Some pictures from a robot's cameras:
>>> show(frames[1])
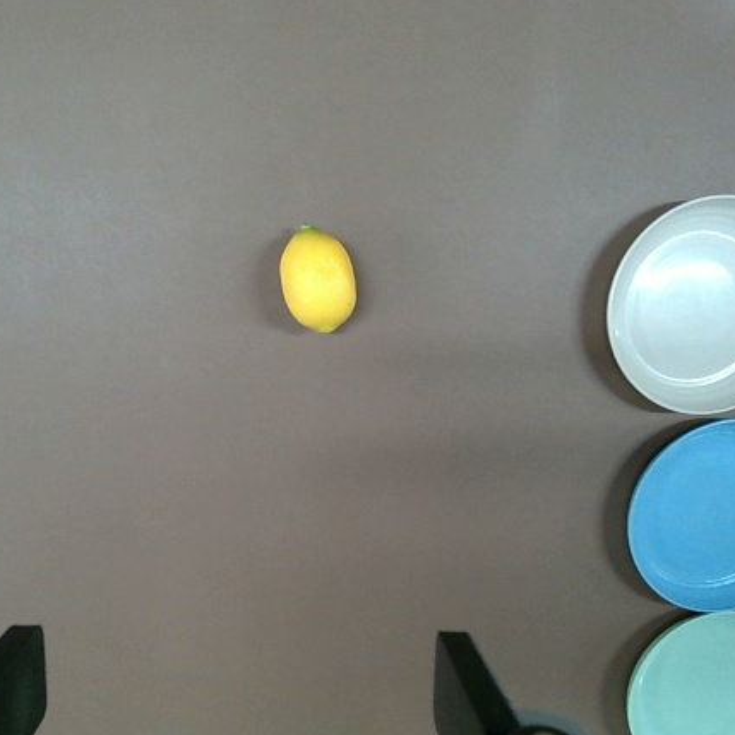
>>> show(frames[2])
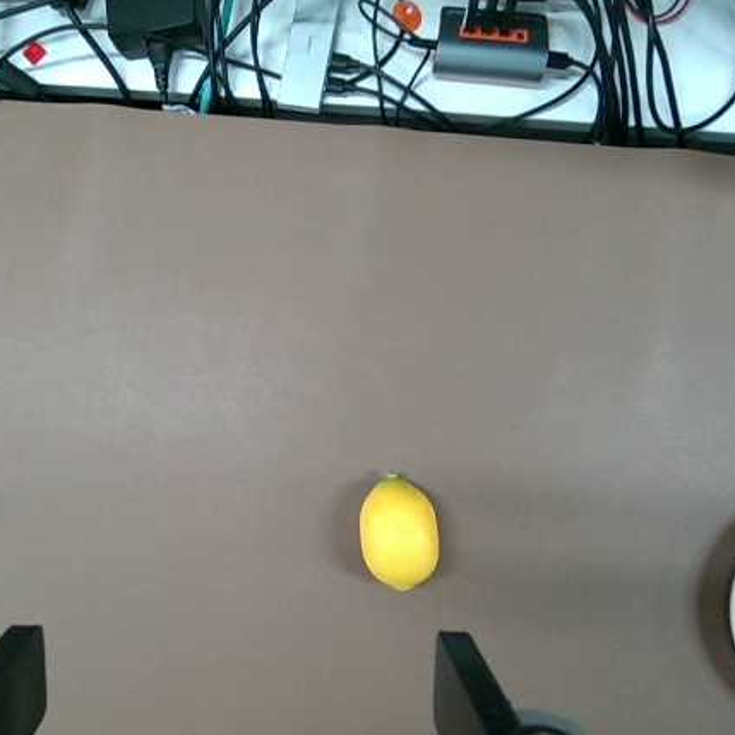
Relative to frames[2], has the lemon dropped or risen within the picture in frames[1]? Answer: risen
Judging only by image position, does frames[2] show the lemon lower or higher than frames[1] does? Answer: lower
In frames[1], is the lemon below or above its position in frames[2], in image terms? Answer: above
